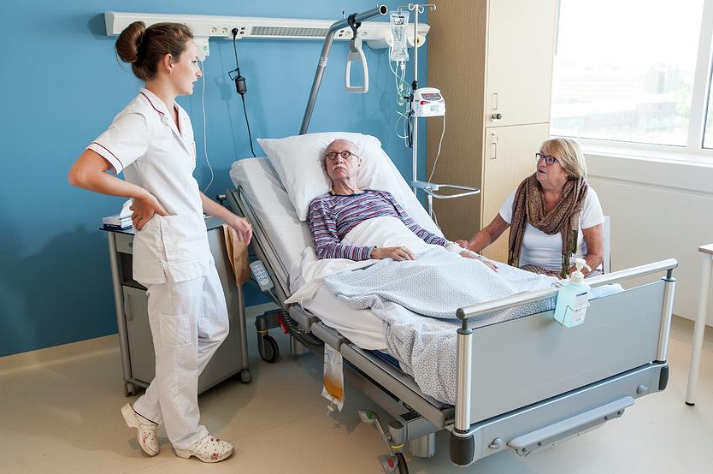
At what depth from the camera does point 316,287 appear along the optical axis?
99.2 inches

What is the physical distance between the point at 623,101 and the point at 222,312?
3033 mm

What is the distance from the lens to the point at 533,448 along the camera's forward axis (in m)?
1.84

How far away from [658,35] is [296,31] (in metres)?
2.20

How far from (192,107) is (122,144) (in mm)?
1397

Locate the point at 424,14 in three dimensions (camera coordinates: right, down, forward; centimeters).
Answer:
(42, -136, 396)

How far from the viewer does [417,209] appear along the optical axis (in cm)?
320

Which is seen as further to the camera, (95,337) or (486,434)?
(95,337)

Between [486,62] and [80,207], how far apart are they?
226 centimetres

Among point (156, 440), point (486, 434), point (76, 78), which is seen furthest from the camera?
point (76, 78)

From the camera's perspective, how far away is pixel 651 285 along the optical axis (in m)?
2.02

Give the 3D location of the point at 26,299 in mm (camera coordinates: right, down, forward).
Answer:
(-1587, 303, 3117)

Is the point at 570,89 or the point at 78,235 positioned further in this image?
the point at 570,89

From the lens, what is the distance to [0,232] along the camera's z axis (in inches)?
118

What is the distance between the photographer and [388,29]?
145 inches

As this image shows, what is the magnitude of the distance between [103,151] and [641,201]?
2.92 metres

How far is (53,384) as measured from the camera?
3007 mm

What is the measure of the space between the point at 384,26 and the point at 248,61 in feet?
2.65

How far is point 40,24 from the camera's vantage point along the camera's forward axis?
291 centimetres

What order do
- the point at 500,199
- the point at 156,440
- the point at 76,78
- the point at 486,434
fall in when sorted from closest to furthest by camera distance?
the point at 486,434, the point at 156,440, the point at 76,78, the point at 500,199

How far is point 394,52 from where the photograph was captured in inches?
127

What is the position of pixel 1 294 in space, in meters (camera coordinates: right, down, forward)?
(-1.68, 0.27, 3.06)

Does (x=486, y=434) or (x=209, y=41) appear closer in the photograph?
(x=486, y=434)
